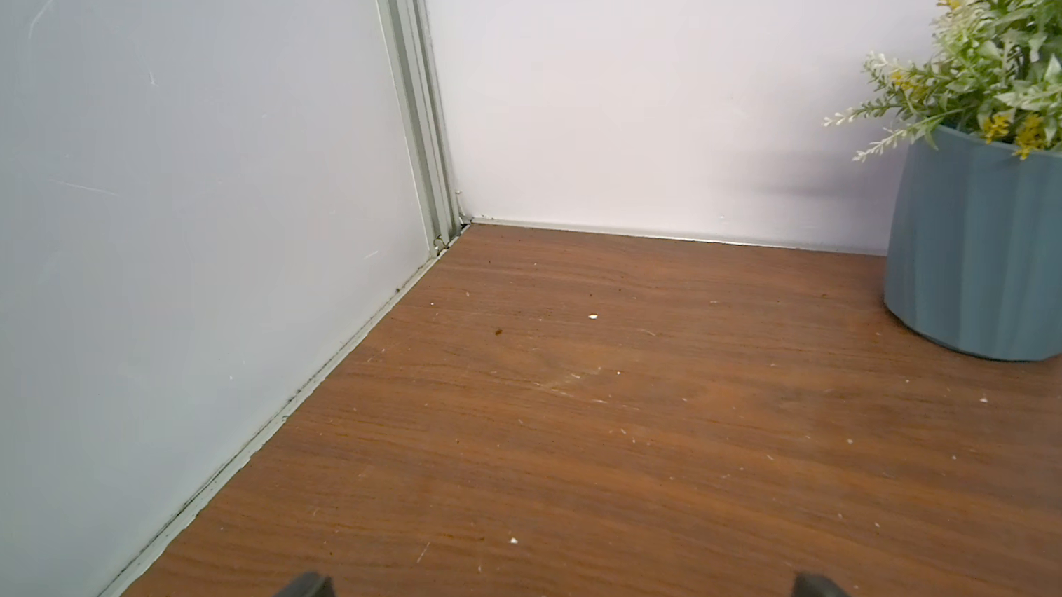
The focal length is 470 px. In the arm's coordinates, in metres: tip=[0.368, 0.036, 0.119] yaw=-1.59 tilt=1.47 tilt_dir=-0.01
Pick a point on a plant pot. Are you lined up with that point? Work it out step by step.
Plant pot: pixel (1023, 242)
Spot straight below the gripper: below the image
Gap right in the image ≈ 0.249 m
Gap up in the image ≈ 0.175 m
Image right, in the arm's axes = (cos(yaw), sin(yaw)) = (cos(-1.59), sin(-1.59)) = (-0.019, -1.000)
Image up, in the arm's axes = (-sin(yaw), cos(yaw)) = (1.000, -0.019)
Move = gap right × image right + gap up × image up = 0.249 × (-0.019, -1.000) + 0.175 × (1.000, -0.019) = (0.170, -0.252) m
New position = tip + move = (0.368, 0.036) + (0.170, -0.252) = (0.538, -0.216) m
Distance to move = √(0.170² + (-0.252)²) = 0.304 m
Lined up (within 0.02 m)? 0.304 ≥ 0.02, so no
